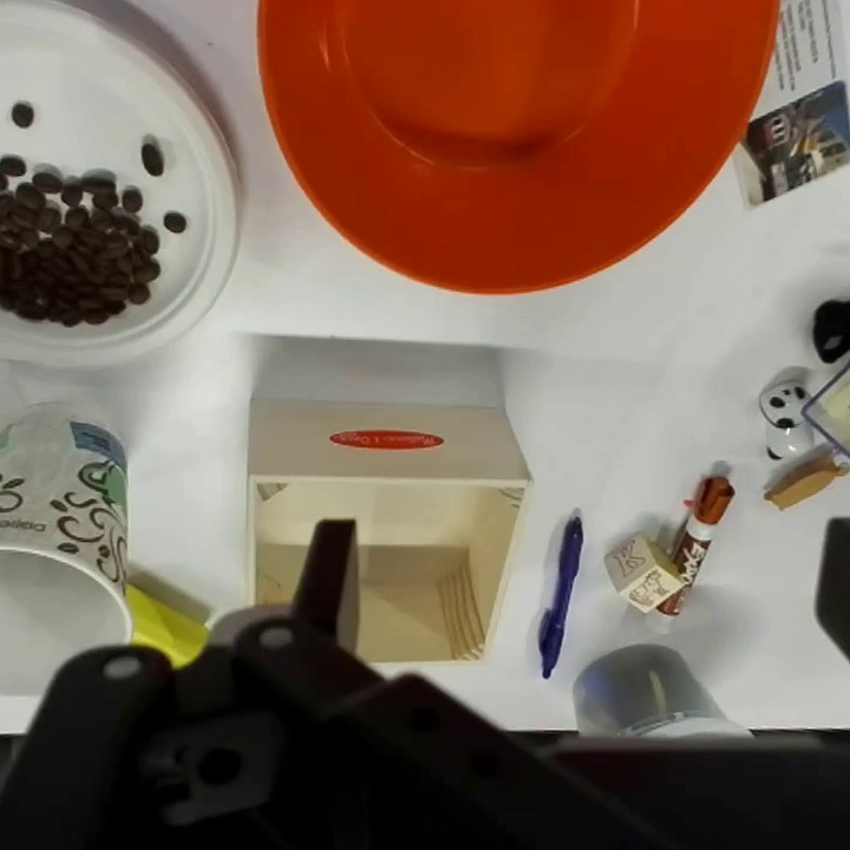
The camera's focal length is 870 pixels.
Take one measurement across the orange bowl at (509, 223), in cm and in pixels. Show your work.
Real size ≈ 15.8 cm
Edge pixels: (280, 147), (733, 147)
Apparent size = 733 - 280 = 453 px
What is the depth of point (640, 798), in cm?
8.5
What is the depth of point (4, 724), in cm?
53.6
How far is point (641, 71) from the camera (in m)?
0.326
